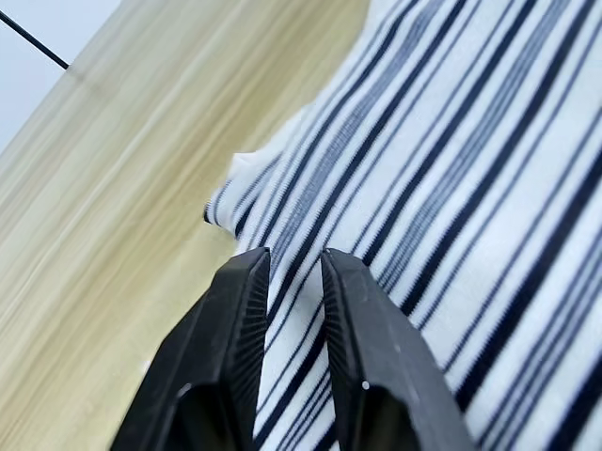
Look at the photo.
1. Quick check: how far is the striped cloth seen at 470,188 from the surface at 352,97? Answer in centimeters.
6.9
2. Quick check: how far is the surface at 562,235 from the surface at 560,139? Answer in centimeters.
3.1
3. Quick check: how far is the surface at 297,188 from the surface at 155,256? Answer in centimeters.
9.9
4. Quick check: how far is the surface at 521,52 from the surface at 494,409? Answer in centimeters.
11.6
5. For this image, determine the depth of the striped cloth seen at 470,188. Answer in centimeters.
9.0
